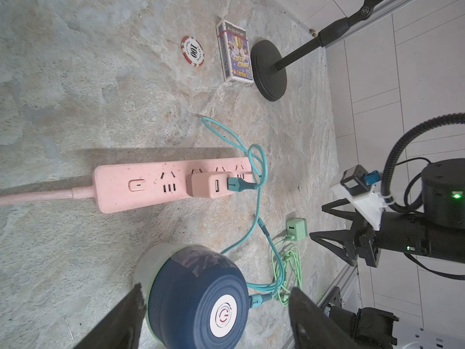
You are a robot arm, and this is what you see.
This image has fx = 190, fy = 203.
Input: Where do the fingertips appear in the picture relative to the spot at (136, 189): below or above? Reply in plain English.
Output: In the picture, the fingertips are below the spot at (136, 189).
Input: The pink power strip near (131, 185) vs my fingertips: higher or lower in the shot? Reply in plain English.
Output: The pink power strip near (131, 185) is higher in the shot.
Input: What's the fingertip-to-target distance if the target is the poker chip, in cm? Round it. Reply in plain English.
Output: Roughly 31 centimeters.
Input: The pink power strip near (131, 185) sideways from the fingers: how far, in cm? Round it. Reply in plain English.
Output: Best guess: 9 centimeters left.
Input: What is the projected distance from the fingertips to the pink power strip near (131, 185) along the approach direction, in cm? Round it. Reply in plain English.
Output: Roughly 11 centimeters ahead of the tips.
